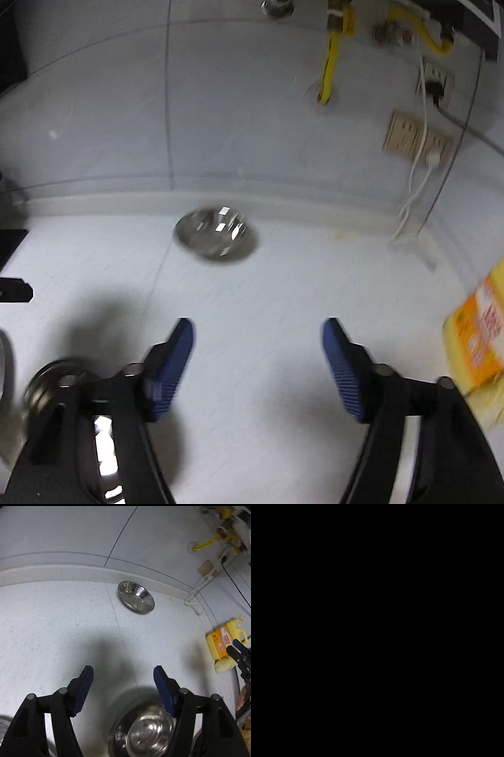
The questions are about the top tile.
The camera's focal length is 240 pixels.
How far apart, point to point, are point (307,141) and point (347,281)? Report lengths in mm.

253 mm

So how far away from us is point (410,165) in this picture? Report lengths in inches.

15.2 in

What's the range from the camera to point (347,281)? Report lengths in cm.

36.9 cm

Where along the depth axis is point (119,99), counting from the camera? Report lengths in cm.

32.5 cm

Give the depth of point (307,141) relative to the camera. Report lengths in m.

0.384 m

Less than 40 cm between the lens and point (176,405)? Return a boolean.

True

